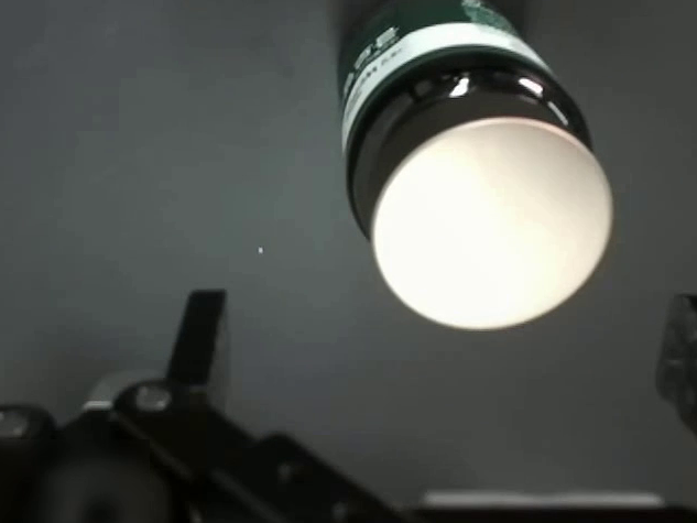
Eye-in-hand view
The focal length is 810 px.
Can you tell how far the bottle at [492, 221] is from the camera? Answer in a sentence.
The bottle at [492, 221] lies at roughly 18.8 centimeters from the camera.
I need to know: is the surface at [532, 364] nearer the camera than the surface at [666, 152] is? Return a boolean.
false
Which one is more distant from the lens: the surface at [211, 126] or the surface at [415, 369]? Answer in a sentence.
Checking the surface at [211, 126] against the surface at [415, 369], the farther from the camera turns out to be the surface at [415, 369].
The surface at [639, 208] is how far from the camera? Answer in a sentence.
Looking through the camera, the surface at [639, 208] is about 31.9 centimeters away.
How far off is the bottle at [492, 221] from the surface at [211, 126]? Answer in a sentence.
A string stretched from the surface at [211, 126] to the bottle at [492, 221] would measure 14.1 centimeters.
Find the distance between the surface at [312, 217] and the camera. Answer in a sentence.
The camera is separated from the surface at [312, 217] by 31.5 centimeters.
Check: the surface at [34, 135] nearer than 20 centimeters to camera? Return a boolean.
false
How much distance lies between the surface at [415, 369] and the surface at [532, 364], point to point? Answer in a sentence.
The direct distance between the surface at [415, 369] and the surface at [532, 364] works out to 5.0 centimeters.
